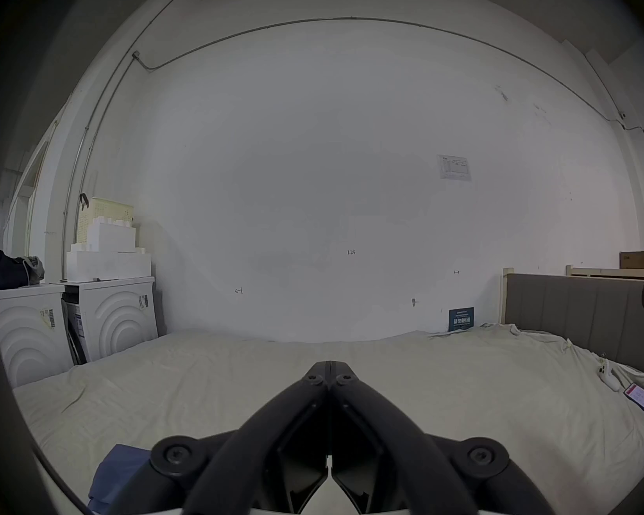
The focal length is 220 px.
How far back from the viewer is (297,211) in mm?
1193

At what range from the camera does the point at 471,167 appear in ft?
3.680

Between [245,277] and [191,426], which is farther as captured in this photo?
[245,277]

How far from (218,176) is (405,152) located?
3.749ft

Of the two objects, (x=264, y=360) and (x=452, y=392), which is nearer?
(x=452, y=392)

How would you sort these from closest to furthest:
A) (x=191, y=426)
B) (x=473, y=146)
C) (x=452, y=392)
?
(x=191, y=426), (x=452, y=392), (x=473, y=146)

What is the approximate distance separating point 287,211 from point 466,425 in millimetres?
1193

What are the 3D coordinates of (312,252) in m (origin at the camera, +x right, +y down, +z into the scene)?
(-0.049, -0.029, 1.178)

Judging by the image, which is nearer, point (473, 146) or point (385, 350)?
point (385, 350)

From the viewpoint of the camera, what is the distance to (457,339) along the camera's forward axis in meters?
0.892

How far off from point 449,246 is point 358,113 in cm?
97.1

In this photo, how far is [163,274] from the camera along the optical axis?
4.143ft

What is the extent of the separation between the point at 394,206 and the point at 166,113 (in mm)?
1963

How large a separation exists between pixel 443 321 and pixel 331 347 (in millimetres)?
655

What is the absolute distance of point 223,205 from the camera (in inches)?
48.48

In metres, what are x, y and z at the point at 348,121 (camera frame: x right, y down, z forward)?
(0.156, -0.834, 1.186)

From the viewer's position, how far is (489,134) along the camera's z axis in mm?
1113

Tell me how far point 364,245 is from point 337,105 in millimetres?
908

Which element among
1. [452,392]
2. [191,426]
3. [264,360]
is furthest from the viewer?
[264,360]

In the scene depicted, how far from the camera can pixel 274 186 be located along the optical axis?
1.207m

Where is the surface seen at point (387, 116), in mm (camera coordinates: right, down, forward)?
(399, -885, 1170)

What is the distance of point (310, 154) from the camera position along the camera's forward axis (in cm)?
119.7

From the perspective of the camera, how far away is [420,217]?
1140mm
